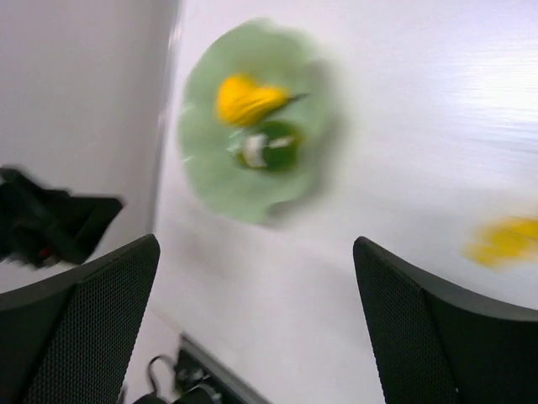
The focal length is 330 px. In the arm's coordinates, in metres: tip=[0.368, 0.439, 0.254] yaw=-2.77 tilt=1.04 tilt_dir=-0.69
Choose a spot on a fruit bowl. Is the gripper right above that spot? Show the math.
Fruit bowl: pixel (275, 55)
Spot straight below the gripper: (410, 218)
Offset right in the image ≈ -0.138 m
Offset up in the image ≈ 0.181 m
Image right, in the arm's axes = (cos(yaw), sin(yaw)) = (cos(-2.77), sin(-2.77)) = (-0.932, -0.363)
Image up, in the arm's axes = (-sin(yaw), cos(yaw)) = (0.363, -0.932)
Move = offset right × image right + offset up × image up = -0.138 × (-0.932, -0.363) + 0.181 × (0.363, -0.932) = (0.194, -0.119) m
Goal = tip + move = (0.368, 0.439) + (0.194, -0.119) = (0.562, 0.320) m
Length of the move = √(0.194² + (-0.119)²) = 0.228 m
Lined up (within 0.02 m)? 0.228 ≥ 0.02, so no
